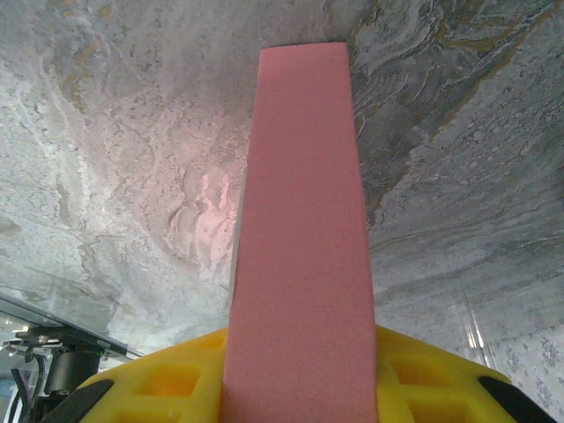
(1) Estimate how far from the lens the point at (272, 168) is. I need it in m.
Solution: Roughly 0.083 m from the viewpoint.
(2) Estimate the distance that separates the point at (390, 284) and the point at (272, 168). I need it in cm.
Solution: Roughly 27.9 cm in a straight line.
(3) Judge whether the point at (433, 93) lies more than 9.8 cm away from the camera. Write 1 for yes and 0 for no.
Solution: 1
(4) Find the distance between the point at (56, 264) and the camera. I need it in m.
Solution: 0.257 m or so.
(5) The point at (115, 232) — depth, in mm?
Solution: It's about 216 mm away.
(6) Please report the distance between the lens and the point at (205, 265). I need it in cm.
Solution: The camera is 27.0 cm from the point at (205, 265).
